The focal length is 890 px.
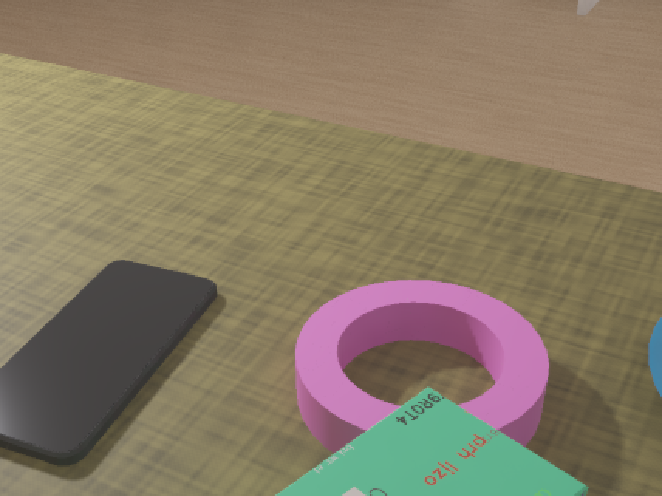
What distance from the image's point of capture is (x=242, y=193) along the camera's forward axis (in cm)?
58.3

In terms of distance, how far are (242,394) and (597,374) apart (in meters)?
0.170

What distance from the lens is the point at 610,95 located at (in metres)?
2.722

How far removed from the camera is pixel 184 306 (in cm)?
46.7

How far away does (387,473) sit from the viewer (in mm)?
290

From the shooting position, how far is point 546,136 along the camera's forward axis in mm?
2497

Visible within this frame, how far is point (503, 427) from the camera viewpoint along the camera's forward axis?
1.213 feet

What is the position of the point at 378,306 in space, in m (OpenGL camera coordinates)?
(0.023, -0.029, -0.439)

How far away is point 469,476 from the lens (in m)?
0.289

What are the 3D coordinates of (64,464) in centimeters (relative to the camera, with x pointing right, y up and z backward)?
(-11.6, -9.4, -38.0)

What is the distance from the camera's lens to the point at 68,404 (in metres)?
0.404

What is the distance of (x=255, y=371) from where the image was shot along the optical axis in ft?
1.428

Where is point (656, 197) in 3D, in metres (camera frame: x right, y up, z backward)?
(0.203, 0.031, -0.573)
